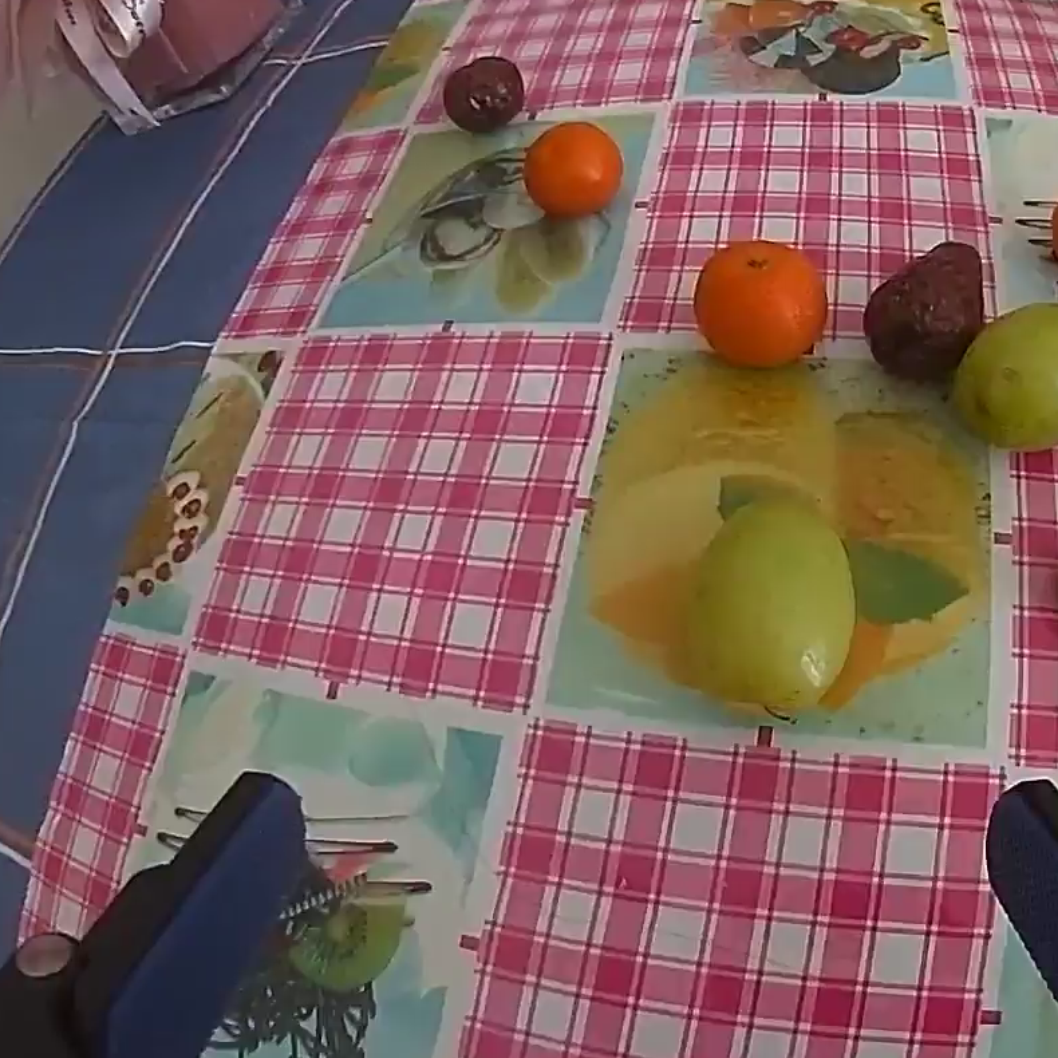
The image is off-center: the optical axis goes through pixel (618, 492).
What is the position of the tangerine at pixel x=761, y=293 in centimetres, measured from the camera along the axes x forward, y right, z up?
(21.8, 3.4, 6.7)
